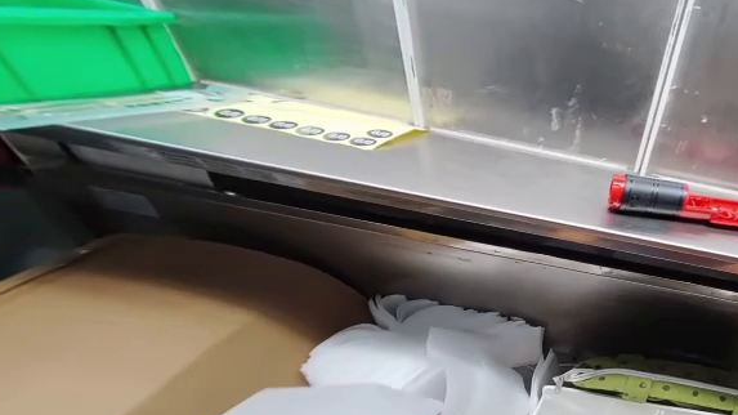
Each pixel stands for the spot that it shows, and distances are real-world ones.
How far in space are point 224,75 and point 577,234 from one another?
0.420 meters

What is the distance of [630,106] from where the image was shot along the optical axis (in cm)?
35.1

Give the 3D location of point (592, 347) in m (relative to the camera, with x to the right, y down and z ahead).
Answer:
(0.282, 0.281, 0.599)

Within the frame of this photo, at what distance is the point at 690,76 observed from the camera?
0.993ft

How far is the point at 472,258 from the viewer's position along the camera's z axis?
1.955 feet

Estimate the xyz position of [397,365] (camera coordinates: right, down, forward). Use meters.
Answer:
(0.011, 0.249, 0.576)

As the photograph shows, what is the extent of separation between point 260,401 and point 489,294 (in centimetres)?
27.0

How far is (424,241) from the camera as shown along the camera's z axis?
617 millimetres

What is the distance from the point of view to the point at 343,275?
2.414ft

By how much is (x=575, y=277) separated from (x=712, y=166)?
28.2 cm

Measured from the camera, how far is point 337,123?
19.02 inches

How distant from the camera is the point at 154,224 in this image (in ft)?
2.777

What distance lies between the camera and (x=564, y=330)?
591 mm

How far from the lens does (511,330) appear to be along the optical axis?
1.943ft

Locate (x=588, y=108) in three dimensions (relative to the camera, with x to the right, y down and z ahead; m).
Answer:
(0.165, -0.126, 0.374)

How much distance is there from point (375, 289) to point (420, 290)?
66mm
